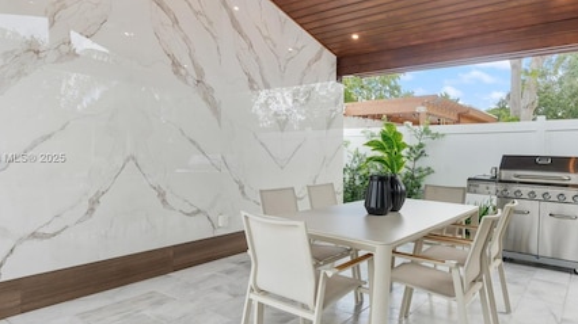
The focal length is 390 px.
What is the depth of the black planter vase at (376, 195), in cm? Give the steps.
Endpoints: (378, 174), (378, 215)
Real size ≈ 29.2 cm
Size in the image = 215 - 174 = 41 px
Distance from the camera = focal length × real size / size in the image = 390 × 29.2 / 41 = 277.8 cm
